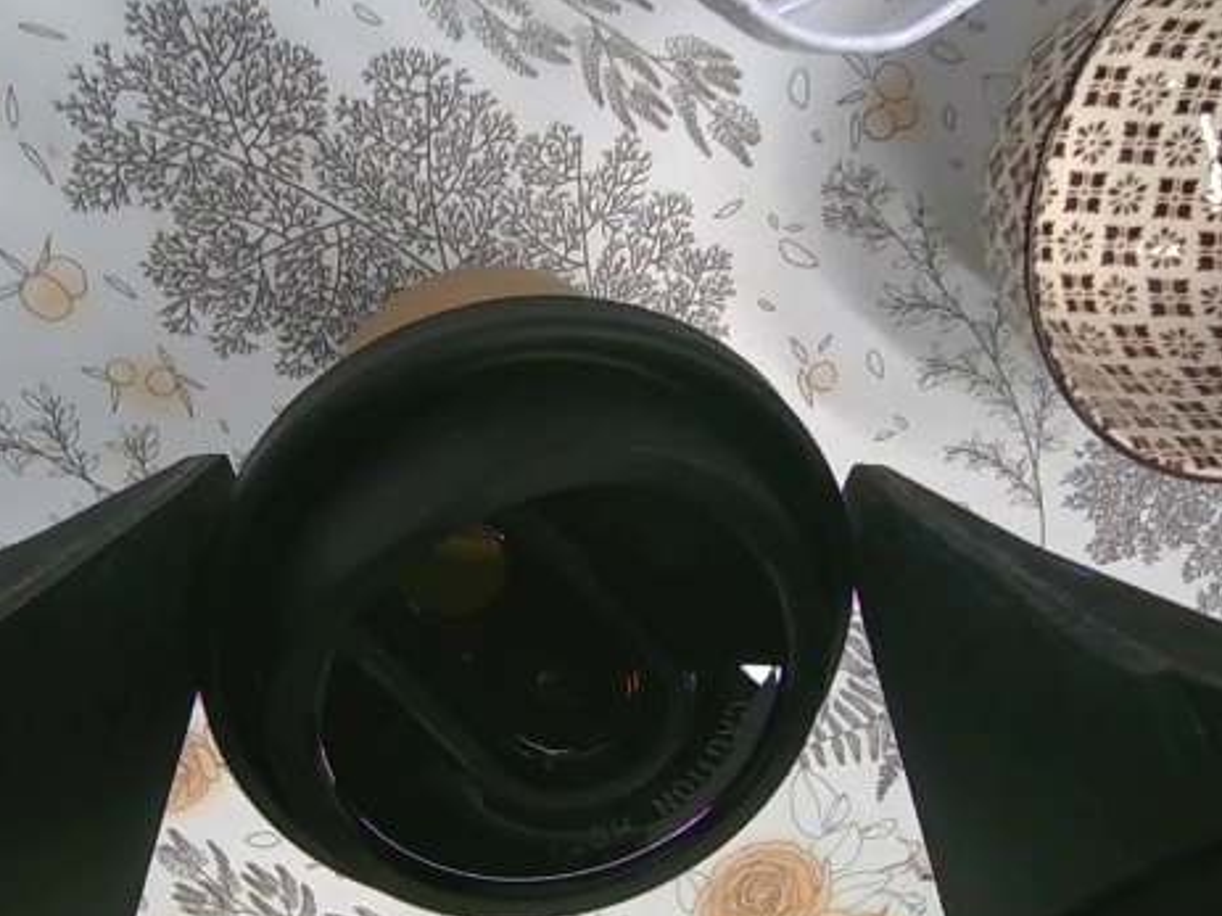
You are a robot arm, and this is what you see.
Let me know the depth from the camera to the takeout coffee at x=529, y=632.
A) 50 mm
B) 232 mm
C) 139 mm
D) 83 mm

C

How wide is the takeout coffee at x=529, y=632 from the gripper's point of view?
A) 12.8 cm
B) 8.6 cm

B

